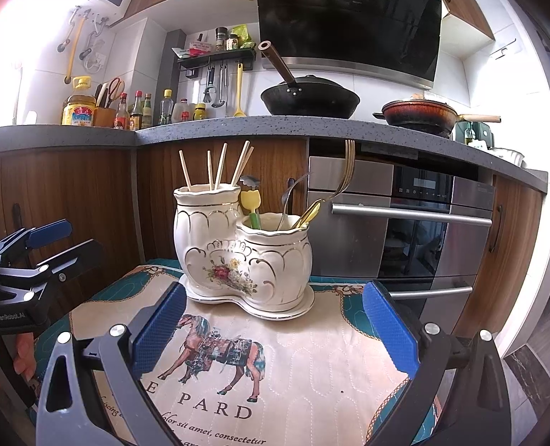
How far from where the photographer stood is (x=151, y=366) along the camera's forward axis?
0.06 meters

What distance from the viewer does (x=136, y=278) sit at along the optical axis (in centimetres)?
30.0

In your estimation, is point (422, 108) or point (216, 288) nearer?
point (216, 288)

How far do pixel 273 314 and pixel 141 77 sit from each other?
116.4cm

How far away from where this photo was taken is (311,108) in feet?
2.04

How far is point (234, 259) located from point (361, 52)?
108.0cm

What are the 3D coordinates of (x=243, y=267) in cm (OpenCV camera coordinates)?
(-3.3, 4.6, 22.3)

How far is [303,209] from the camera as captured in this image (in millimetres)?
491

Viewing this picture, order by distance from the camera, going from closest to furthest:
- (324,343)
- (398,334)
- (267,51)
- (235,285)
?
1. (398,334)
2. (324,343)
3. (235,285)
4. (267,51)

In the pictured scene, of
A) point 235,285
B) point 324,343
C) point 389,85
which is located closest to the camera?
point 324,343

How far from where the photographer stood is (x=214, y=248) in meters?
0.23

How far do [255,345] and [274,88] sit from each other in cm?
69.3

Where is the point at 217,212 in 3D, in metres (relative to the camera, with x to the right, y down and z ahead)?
(-0.063, -0.011, 0.234)

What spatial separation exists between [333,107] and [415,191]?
0.38m

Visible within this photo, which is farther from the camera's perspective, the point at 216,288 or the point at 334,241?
the point at 334,241

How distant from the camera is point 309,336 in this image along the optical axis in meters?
0.22

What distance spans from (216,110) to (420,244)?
3.372 feet

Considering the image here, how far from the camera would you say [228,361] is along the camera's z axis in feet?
0.59

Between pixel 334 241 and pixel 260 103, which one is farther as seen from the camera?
pixel 260 103

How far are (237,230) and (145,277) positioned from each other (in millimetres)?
204

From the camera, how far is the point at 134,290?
27.2 centimetres

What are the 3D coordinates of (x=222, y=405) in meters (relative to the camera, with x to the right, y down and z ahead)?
(-0.042, 0.149, 0.129)

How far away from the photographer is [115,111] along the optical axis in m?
0.70
